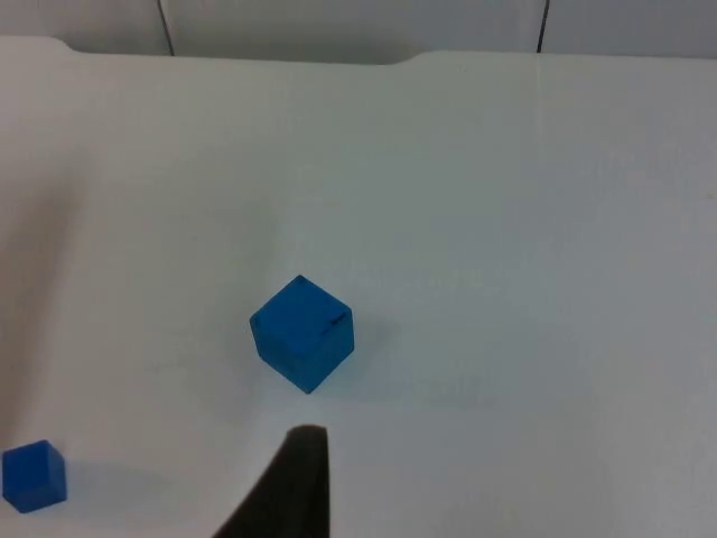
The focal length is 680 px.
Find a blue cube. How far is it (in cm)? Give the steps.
Pixel: (304, 332)
Opposite edges: (271, 298), (337, 365)
Size in the image = sqrt((337 - 271)^2 + (365 - 298)^2) = 94 px
Actual size: about 6.6 cm
Distance = focal length * actual size / size in the image = 680 * 6.6 / 94 = 47.7 cm
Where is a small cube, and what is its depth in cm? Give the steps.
Pixel: (33, 476)
Opposite edges: (34, 443), (34, 510)
Size in the image = 510 - 443 = 67 px
Actual size: about 4.2 cm
Distance = focal length * actual size / size in the image = 680 * 4.2 / 67 = 42.6 cm
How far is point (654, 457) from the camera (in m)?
0.434
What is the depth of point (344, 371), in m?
0.481
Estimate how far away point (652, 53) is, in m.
0.707
